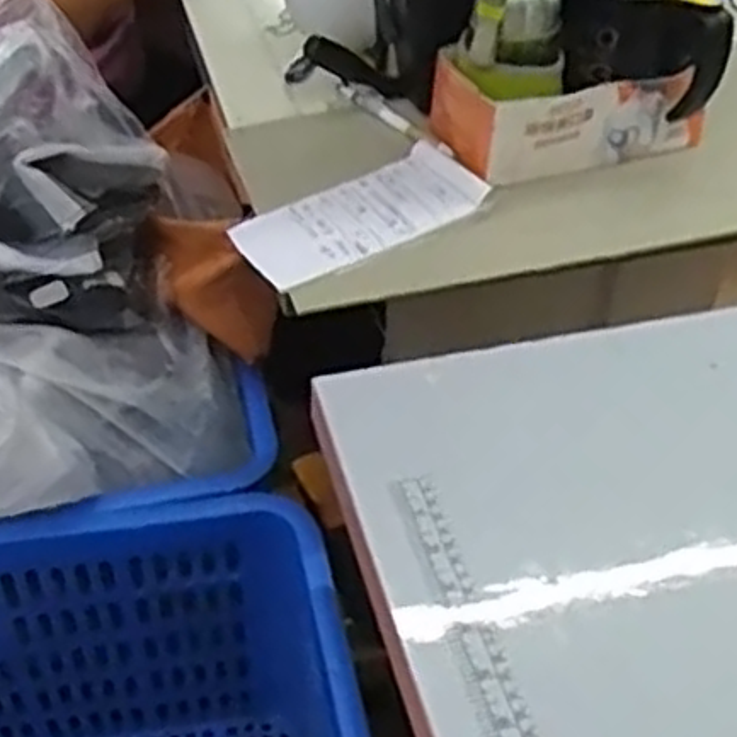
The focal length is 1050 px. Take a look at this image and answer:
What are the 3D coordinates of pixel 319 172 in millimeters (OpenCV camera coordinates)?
(-44, -173, 924)

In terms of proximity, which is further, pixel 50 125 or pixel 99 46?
pixel 99 46

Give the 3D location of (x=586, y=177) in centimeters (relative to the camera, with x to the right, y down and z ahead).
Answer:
(16.4, -14.6, 82.1)

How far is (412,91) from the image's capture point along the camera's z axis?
907 mm

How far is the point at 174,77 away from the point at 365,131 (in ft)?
1.291

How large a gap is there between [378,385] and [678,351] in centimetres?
21.7

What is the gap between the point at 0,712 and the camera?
887mm

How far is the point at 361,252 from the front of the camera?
73.7cm

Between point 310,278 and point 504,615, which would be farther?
point 504,615

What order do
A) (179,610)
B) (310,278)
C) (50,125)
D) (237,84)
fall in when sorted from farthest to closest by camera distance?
(237,84)
(179,610)
(50,125)
(310,278)

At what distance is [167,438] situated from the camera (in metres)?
0.820

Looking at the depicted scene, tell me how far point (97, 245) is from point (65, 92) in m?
0.122

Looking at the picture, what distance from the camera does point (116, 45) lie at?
1.171m

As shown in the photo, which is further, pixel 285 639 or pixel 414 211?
pixel 285 639

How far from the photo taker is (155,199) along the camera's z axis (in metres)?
0.866

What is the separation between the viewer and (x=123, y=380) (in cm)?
81.1

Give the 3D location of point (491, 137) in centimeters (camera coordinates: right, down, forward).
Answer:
(8.8, -17.0, 78.0)

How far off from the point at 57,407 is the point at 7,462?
9.1 cm

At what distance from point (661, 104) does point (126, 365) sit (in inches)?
17.86

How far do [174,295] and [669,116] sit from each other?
406 millimetres

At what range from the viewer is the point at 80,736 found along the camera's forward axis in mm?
924

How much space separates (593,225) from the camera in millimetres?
776

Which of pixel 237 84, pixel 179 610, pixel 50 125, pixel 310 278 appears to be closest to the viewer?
pixel 310 278
